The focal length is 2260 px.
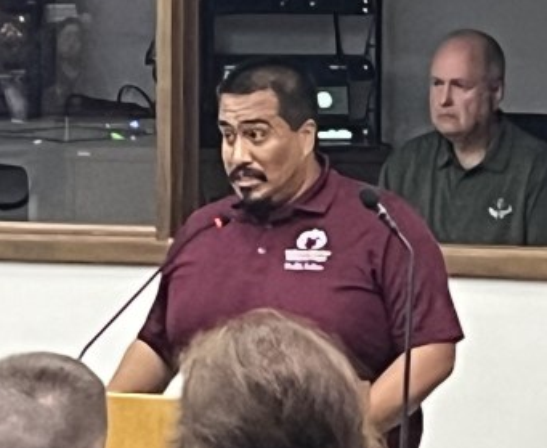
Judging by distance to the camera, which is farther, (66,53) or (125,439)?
(66,53)

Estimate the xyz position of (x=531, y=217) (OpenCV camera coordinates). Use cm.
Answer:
(69, -2, 606)

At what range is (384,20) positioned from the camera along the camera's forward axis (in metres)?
7.68

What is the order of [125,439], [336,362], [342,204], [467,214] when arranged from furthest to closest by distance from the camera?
[467,214] → [342,204] → [125,439] → [336,362]

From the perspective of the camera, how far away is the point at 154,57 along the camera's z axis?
6.49 metres

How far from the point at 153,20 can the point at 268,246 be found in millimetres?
1646

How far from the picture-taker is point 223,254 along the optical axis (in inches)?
201

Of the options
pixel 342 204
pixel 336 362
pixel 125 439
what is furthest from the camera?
pixel 342 204

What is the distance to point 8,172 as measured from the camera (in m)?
6.80

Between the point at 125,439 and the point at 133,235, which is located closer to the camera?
the point at 125,439

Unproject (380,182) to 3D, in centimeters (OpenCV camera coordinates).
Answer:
(31, -12, 647)

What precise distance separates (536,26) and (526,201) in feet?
6.29

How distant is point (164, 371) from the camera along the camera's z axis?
513 centimetres

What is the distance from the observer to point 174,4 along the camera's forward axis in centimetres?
637

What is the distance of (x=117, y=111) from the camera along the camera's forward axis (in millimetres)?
6687

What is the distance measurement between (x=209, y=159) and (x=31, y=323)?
691mm

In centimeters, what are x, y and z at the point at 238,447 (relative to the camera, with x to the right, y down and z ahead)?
(-4, 26, 260)

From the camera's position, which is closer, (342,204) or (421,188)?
(342,204)

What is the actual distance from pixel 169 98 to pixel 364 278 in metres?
1.61

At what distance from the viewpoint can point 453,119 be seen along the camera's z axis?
6.19 metres

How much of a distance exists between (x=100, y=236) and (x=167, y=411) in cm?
239

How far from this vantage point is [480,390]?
5873mm

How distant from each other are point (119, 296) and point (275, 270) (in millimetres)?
1369
